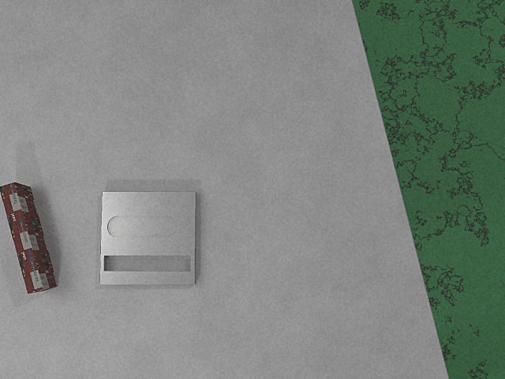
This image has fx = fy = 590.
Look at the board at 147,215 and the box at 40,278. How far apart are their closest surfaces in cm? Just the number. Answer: 7
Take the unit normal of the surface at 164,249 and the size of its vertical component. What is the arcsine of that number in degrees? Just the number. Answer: 90
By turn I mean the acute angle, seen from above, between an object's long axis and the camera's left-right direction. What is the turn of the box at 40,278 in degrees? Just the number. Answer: 73
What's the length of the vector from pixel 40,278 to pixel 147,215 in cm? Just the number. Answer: 18
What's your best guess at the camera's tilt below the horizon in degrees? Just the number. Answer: 84
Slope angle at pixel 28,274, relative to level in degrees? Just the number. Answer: 0
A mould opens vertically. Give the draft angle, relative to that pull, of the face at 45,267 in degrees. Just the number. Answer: 0
